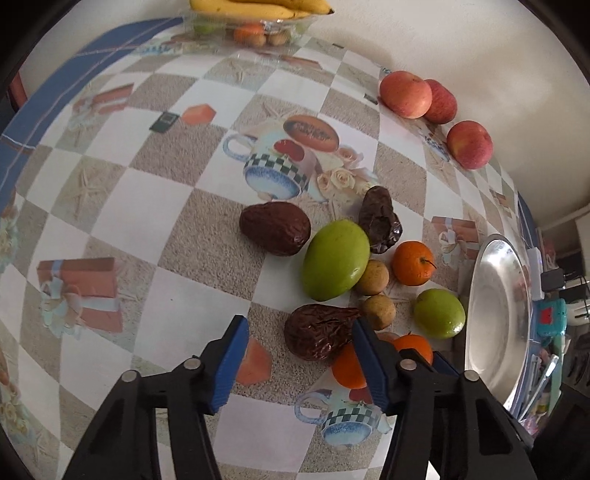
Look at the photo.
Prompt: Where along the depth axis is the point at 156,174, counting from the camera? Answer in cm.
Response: I'd say 14.1 centimetres.

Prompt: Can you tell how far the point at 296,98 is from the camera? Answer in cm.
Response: Roughly 19.3 centimetres from the viewpoint.

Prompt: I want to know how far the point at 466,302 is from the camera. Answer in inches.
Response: Its depth is about 6.4 inches.

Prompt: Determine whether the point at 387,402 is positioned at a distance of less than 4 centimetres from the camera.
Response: Nope

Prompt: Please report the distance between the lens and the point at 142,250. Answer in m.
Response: 0.127 metres from the camera.

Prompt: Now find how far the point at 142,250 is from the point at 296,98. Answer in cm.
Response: The distance is about 20.2 centimetres.

